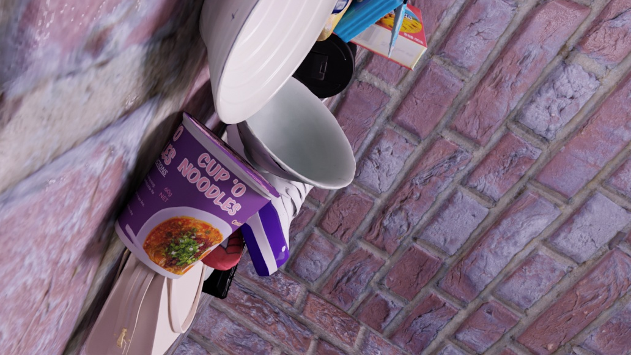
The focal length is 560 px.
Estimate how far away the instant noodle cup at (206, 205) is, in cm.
52.7
